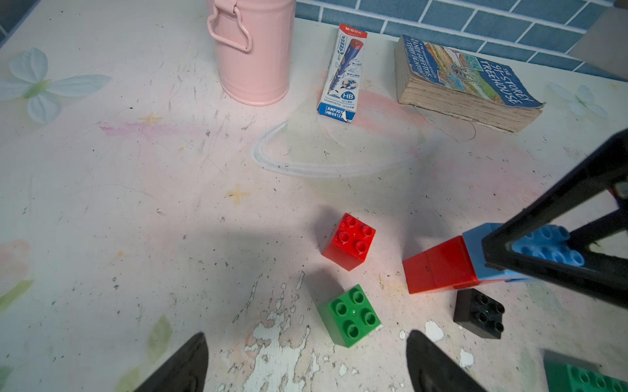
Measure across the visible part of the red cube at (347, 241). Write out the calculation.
True size ≈ 3.3 cm
Opposite edges: (332, 232), (367, 253)
Size in pixels = √((367 − 332)² + (253 − 232)²) = 41 px
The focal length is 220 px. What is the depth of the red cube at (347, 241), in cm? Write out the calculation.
Distance = focal length × true size / size in pixels = 220 × 3.3 / 41 = 17.7 cm
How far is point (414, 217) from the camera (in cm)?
25.8
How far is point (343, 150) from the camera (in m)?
0.28
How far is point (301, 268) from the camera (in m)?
0.22
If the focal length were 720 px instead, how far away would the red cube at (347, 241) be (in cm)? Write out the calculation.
Distance = focal length × true size / size in pixels = 720 × 3.3 / 41 = 58.0 cm
